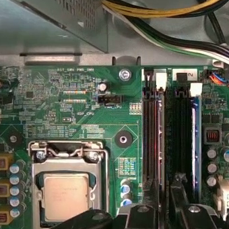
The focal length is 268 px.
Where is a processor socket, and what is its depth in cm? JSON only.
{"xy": [64, 188], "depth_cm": 17.5}
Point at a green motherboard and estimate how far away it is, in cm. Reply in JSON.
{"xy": [67, 91], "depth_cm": 18.0}
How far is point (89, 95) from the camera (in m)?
0.18
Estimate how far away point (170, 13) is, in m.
0.15
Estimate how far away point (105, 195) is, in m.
0.18
